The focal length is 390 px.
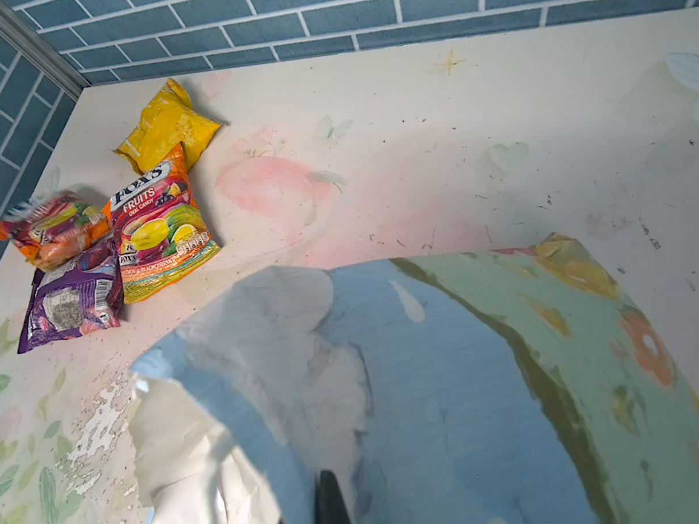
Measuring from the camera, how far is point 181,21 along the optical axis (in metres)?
0.538

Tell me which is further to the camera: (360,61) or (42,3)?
(42,3)

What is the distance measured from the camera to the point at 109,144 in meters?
0.579

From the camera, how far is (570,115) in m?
0.398

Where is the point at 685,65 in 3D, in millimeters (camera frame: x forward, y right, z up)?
(388, 299, 166)

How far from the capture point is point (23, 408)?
17.36 inches

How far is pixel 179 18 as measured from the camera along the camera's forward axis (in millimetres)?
533

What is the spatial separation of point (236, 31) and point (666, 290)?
0.559m

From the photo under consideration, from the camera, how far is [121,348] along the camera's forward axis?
43.6cm

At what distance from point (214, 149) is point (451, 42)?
1.046 ft

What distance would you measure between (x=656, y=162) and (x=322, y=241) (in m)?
0.300

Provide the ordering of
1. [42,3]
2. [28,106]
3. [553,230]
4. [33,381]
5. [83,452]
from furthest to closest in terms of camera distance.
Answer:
[28,106]
[42,3]
[33,381]
[83,452]
[553,230]

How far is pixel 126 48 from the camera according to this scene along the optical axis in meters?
0.598

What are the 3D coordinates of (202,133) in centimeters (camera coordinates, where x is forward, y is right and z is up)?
(48.6, -19.2, 15.4)

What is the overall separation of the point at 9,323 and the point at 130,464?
311 millimetres

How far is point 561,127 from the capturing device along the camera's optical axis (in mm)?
396

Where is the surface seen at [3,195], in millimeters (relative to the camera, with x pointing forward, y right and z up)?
(594, -586, 105)

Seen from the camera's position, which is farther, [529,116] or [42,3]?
[42,3]

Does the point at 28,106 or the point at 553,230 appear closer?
the point at 553,230

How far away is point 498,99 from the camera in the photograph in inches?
16.78

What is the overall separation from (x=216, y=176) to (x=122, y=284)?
0.172 meters

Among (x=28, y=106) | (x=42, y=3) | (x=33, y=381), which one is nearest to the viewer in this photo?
(x=33, y=381)

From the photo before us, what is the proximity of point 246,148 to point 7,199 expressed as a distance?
1.509ft
